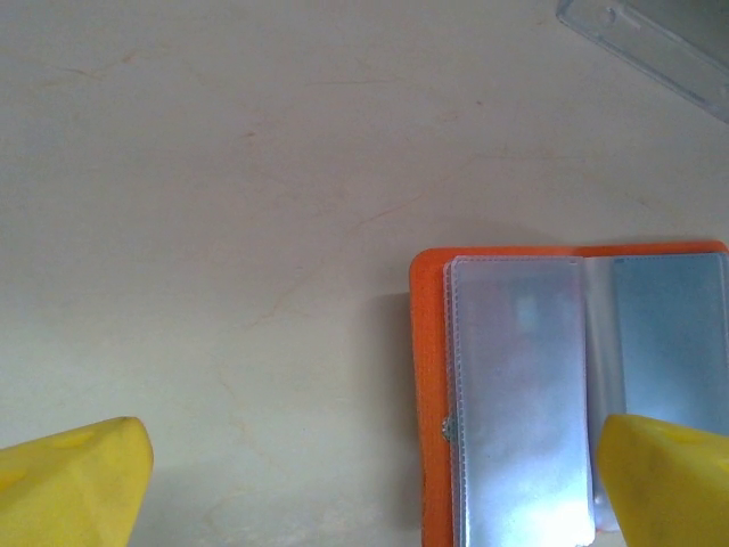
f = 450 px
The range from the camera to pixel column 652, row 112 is 17.7 cm.
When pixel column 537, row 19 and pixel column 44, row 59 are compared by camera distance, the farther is pixel column 537, row 19.
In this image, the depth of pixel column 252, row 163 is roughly 14.2 cm.
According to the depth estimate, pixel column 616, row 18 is 17.4 cm from the camera.
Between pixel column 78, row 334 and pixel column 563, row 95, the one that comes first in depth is pixel column 78, row 334.
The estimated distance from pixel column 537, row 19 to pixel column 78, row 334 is 19.0 cm.
